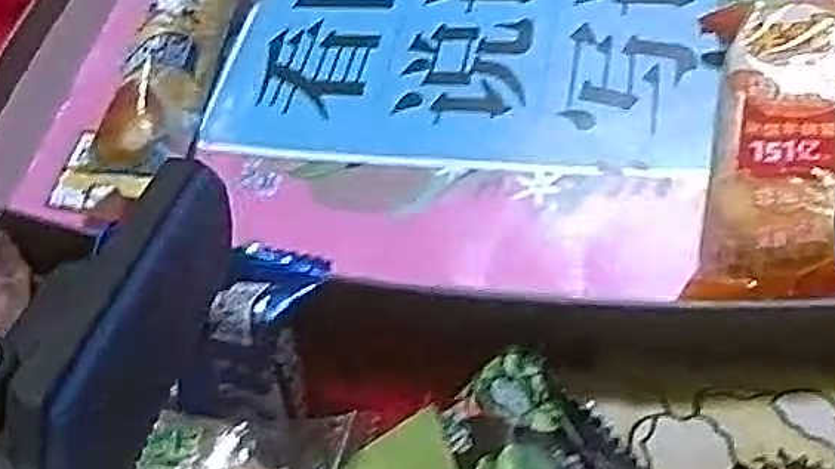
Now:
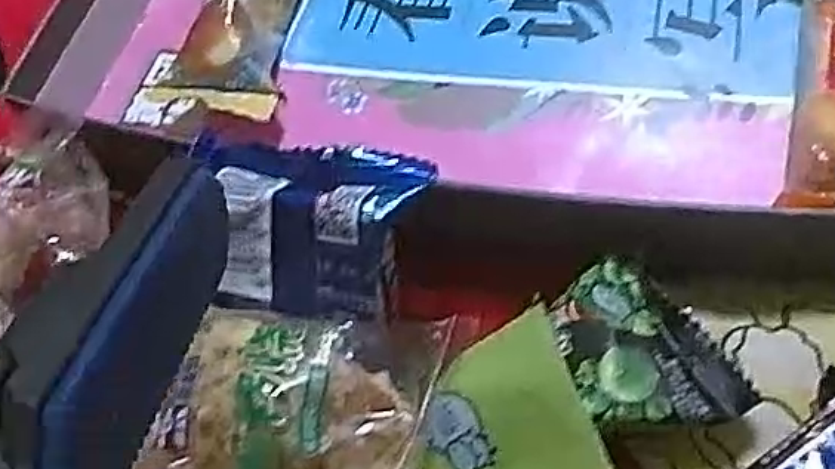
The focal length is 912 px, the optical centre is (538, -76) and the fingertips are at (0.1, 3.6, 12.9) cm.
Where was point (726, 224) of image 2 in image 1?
[628, 317]
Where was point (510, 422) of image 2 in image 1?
out of view
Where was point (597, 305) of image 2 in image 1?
[496, 401]
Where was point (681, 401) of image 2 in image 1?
out of view
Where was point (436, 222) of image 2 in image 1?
[332, 318]
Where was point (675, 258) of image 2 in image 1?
[583, 343]
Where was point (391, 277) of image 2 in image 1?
[291, 373]
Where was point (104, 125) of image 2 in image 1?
[22, 214]
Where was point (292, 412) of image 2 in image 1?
out of view
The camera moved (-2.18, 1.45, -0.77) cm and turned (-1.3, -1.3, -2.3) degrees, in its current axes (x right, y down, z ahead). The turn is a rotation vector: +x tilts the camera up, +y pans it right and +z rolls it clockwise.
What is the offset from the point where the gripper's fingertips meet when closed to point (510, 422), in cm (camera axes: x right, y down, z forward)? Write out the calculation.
Match in image 1: out of view, so can't triangulate
Estimated depth ≈ 16.4 cm
Right of the camera ≈ -0.6 cm
Down from the camera ≈ 10.0 cm
Offset = (right, down, depth) - fingertips = (-0.6, 10.0, 16.4) - (0.1, 3.6, 12.9) = (-0.7, 6.4, 3.5) cm
Between the fingers? no
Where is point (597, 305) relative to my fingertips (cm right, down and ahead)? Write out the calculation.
Match in image 1: (496, 401)
Lens distortion: too large to triangulate
Estimated depth ≈ 18.7 cm
Right of the camera ≈ 1.3 cm
Down from the camera ≈ 8.4 cm
Offset = (right, down, depth) - fingertips = (1.3, 8.4, 18.7) - (0.1, 3.6, 12.9) = (1.2, 4.8, 5.8) cm
Between the fingers? no
